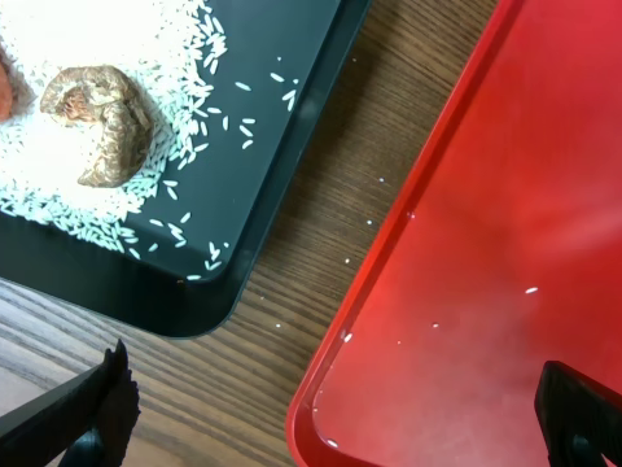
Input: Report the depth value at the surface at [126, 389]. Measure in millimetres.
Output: 95 millimetres
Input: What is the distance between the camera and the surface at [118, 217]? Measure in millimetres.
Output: 204 millimetres
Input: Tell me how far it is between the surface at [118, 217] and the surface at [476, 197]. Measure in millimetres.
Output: 175 millimetres
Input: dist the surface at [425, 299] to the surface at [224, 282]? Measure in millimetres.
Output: 105 millimetres
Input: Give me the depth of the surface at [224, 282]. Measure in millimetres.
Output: 206 millimetres
